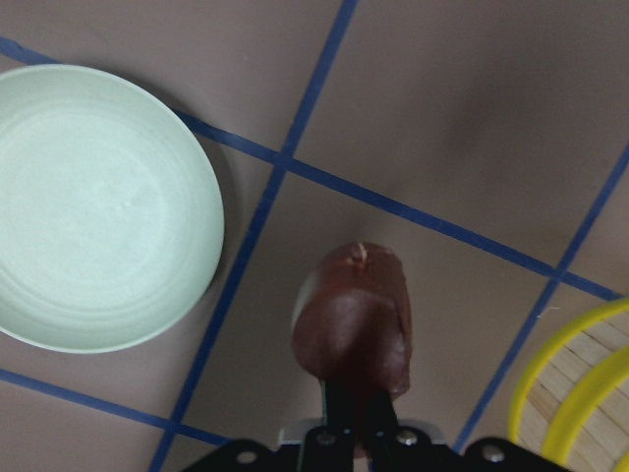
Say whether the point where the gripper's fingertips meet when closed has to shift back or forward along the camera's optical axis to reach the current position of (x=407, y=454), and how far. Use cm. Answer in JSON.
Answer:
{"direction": "back", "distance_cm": 5.3}

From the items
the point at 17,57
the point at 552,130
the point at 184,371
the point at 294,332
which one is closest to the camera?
the point at 294,332

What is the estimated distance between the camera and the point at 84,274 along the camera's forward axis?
0.342 m

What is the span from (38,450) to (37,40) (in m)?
0.324

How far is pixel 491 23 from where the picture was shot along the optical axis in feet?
1.056

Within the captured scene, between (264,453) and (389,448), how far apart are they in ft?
0.099

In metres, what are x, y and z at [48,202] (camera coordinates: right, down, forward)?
(-0.195, -0.024, 0.327)

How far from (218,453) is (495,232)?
30.6 cm

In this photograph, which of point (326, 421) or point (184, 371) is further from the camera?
point (184, 371)

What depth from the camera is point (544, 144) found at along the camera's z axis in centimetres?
34.6

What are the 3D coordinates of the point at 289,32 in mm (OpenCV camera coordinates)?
(-20, -140, 314)

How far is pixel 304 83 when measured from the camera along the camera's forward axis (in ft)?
1.060

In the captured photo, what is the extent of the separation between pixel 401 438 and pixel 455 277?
10.60 inches

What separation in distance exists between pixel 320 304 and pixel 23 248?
0.947 ft

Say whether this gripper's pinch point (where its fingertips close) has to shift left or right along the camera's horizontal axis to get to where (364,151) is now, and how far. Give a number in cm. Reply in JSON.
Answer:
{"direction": "right", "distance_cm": 2.2}

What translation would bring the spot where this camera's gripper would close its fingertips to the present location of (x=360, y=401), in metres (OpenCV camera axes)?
(0.001, -0.005, -0.014)

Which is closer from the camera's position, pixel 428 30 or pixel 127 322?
pixel 428 30

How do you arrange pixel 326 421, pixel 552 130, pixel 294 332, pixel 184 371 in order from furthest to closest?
1. pixel 184 371
2. pixel 552 130
3. pixel 294 332
4. pixel 326 421

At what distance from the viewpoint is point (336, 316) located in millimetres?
143

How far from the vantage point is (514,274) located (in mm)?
370

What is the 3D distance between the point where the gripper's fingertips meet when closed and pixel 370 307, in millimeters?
42

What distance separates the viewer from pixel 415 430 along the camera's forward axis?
117 mm

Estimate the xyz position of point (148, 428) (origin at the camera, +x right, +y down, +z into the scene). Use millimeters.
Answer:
(-143, 162, 381)

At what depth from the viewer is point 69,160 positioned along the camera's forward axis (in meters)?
0.321

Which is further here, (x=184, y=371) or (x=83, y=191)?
(x=184, y=371)

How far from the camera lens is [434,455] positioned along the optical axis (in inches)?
4.27

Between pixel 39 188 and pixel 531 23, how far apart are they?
1.215ft
